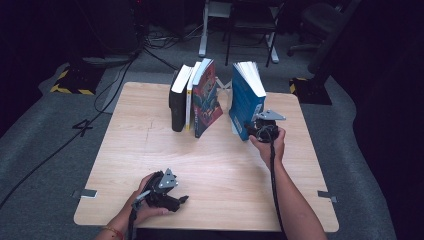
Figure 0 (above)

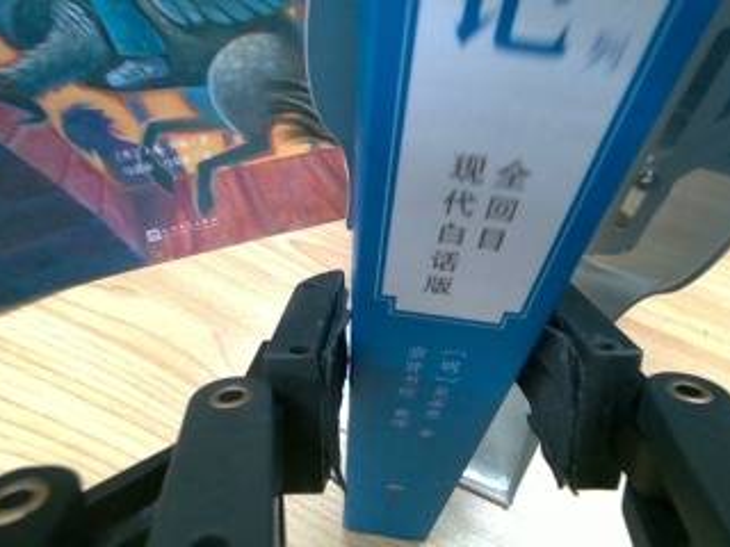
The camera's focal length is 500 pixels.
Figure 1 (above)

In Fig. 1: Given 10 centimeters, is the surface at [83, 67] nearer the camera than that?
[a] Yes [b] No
b
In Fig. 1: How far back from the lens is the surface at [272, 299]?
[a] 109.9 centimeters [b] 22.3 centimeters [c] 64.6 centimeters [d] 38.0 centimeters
b
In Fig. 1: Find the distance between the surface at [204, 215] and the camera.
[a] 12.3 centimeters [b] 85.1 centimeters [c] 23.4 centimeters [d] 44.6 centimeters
c
